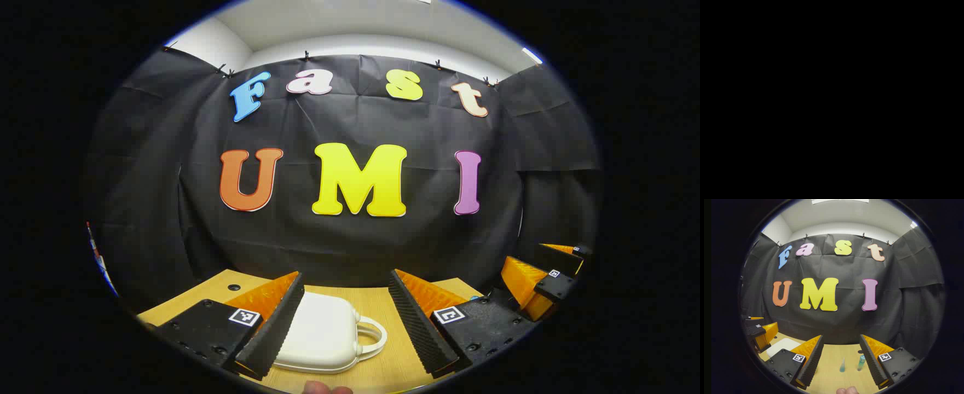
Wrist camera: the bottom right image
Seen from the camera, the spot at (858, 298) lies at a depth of 76cm.
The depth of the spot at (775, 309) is 83cm.
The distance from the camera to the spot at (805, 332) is 79cm.
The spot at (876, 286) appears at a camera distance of 77cm.
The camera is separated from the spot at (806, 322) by 79cm.
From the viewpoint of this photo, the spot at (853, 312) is 76cm away.
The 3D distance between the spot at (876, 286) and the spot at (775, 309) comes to 108cm.
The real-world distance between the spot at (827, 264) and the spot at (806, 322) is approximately 66cm.
